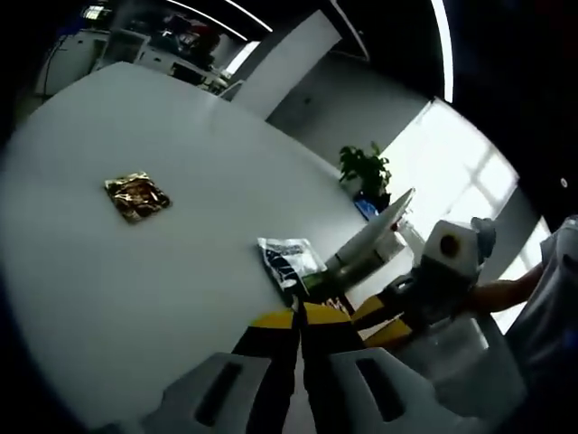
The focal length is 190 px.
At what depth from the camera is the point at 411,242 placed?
6.773ft

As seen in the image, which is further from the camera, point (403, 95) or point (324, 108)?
point (324, 108)

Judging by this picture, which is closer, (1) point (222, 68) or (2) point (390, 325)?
(2) point (390, 325)

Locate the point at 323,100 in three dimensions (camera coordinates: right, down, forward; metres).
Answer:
(0.531, -1.985, 2.823)

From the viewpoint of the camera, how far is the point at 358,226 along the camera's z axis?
686 millimetres

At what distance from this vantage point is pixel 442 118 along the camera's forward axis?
1.808m

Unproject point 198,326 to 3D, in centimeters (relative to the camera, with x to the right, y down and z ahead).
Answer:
(-7.2, 8.3, 11.4)

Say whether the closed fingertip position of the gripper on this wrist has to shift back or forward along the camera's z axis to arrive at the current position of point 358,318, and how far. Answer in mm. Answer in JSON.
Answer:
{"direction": "forward", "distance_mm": 22}

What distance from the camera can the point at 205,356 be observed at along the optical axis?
10.0 centimetres

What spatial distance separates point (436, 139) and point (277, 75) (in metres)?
2.432

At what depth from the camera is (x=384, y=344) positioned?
0.113 m

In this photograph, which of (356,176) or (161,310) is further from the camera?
(356,176)

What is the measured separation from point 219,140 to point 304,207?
0.258 meters

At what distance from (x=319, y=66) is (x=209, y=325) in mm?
4150

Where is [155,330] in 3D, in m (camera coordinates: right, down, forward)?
(-0.095, 0.078, 0.089)

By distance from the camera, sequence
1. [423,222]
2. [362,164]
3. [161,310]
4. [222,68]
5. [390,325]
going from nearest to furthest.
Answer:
[161,310], [390,325], [362,164], [423,222], [222,68]

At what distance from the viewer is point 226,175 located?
1.015ft

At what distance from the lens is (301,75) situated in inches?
95.19

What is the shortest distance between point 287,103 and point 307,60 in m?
1.092

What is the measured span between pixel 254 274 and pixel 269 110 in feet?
10.140

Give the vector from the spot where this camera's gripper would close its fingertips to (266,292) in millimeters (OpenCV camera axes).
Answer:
(-25, 30, 66)

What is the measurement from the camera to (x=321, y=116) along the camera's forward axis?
111.75 inches

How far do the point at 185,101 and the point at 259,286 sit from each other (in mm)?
589

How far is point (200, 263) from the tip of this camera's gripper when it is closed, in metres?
0.091

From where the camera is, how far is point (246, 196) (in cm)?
30.5

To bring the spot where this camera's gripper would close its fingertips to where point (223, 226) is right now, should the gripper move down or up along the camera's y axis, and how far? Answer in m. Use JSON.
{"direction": "up", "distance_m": 0.039}

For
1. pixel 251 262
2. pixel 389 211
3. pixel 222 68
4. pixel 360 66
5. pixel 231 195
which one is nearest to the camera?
pixel 251 262
